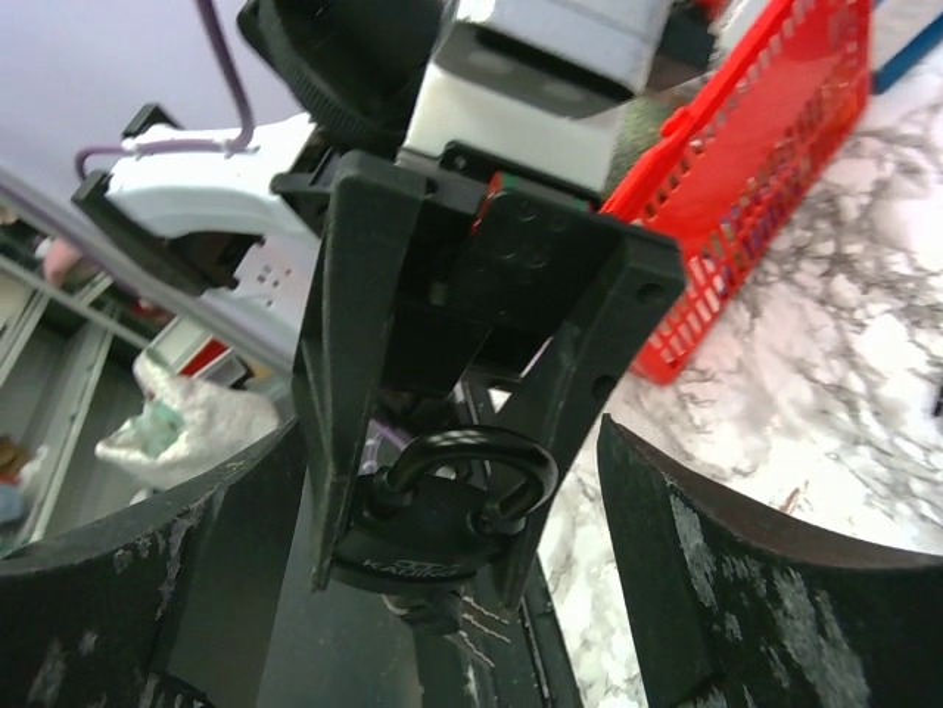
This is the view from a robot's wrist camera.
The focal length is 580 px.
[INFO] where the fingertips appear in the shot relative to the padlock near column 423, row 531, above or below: Above.
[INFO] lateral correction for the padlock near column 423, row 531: Left: 1.0cm.
